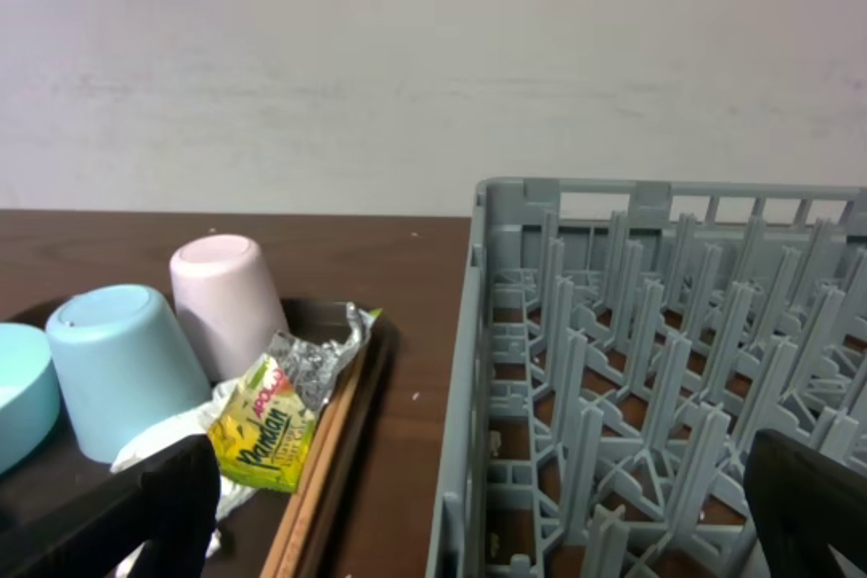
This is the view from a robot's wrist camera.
Query: If I flick the blue cup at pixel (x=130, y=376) sideways toward whichever left-or-right border of the image is closest, does it go right or left?
Result: left
Query: If the snack wrapper and the blue cup are sorted by x with reverse=False, which ends up last, the snack wrapper or the blue cup?
Result: the snack wrapper
Query: Suppose the picture is shown in a mirror. Does the snack wrapper then appear on the right?
Result: yes
